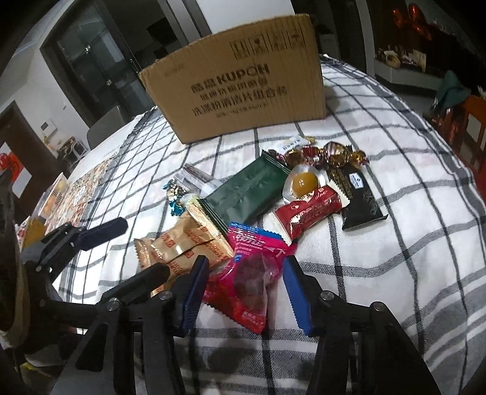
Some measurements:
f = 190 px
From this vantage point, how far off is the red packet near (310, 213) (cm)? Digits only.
13.8

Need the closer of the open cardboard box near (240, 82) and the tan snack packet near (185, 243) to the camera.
tan snack packet

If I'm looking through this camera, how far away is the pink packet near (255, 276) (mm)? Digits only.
117

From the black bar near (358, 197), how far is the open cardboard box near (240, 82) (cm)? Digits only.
18.5

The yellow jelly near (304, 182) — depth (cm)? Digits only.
15.8

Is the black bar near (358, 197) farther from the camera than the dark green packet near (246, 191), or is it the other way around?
dark green packet

